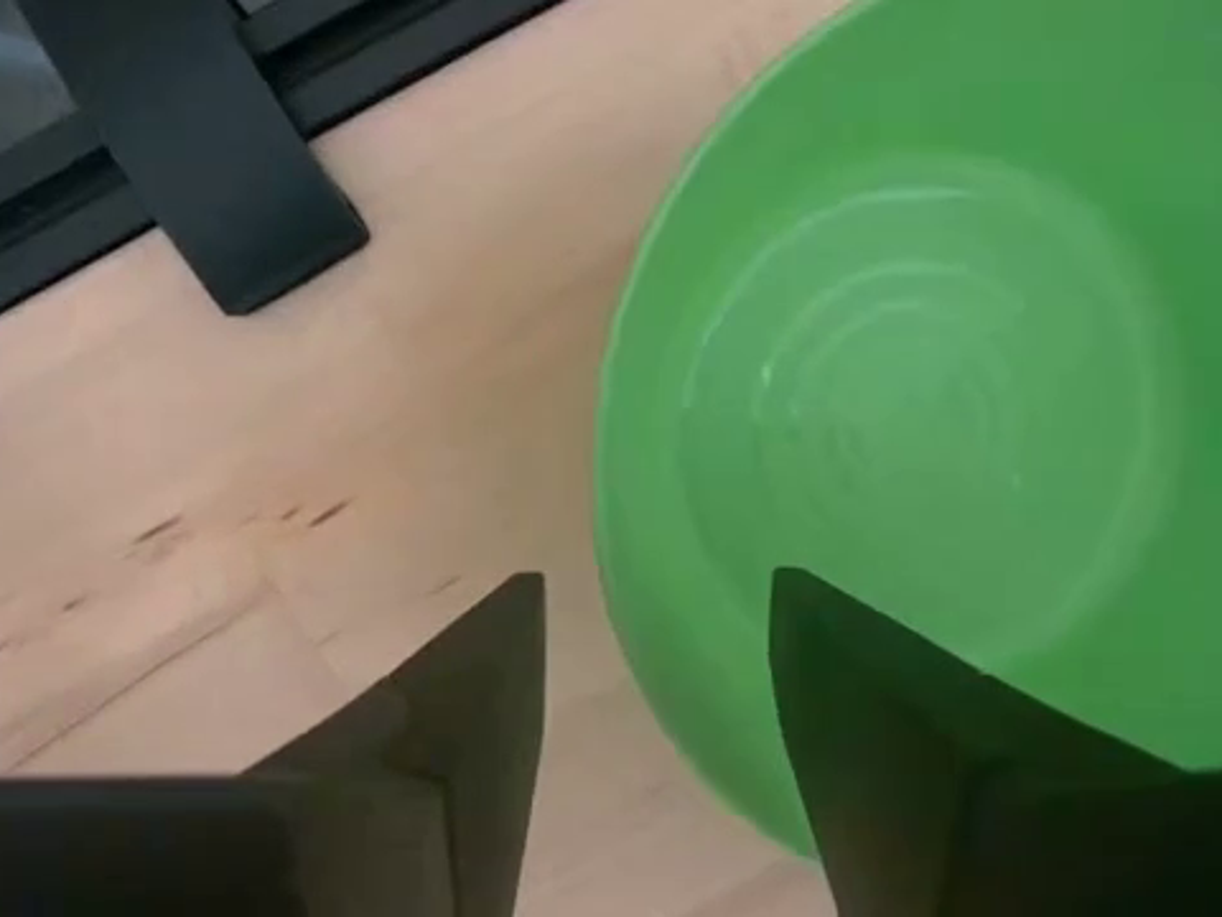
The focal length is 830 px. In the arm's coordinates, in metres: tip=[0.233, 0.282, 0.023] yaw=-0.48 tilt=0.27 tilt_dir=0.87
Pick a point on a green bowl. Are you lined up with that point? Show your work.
Green bowl: at (1009, 357)
Where the gripper would land: (663, 602)
Gap right in the image: about 0.063 m
Gap up in the image: about 0.033 m
Image right, in the arm's axes = (cos(yaw), sin(yaw)) = (cos(-0.48), sin(-0.48)) = (0.887, -0.462)
Image up, in the arm's axes = (-sin(yaw), cos(yaw)) = (0.462, 0.887)
Move = gap right * image right + gap up * image up = 0.063 * (0.887, -0.462) + 0.033 * (0.462, 0.887) = (0.071, 0.000) m
Target = tip + move = (0.233, 0.282) + (0.071, 0.000) = (0.304, 0.282) m
Distance to move = sqrt(0.071^2 + 0.000^2) = 0.071 m
Lined up (within 0.02 m)? 0.071 >= 0.02, so no
